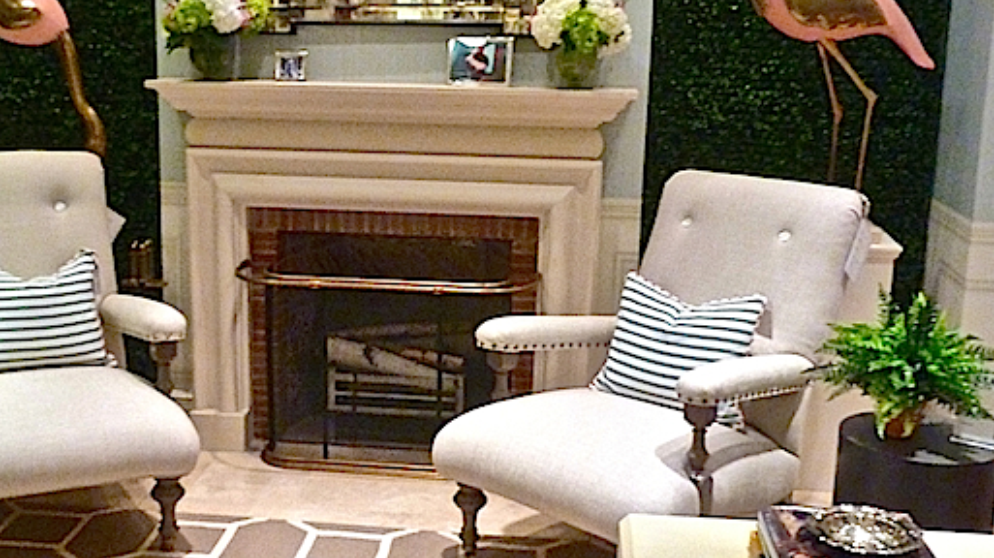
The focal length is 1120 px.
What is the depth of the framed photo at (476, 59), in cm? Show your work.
Edges: (448, 59), (512, 59)
Real size ≈ 21.5 cm
Apparent size = 512 - 448 = 64 px
Depth = focal length × real size / apparent size = 1120 × 21.5 / 64 = 376.2 cm
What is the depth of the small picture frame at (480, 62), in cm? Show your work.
Edges: (448, 59), (512, 59)
Real size ≈ 21.5 cm
Apparent size = 512 - 448 = 64 px
Depth = focal length × real size / apparent size = 1120 × 21.5 / 64 = 376.2 cm
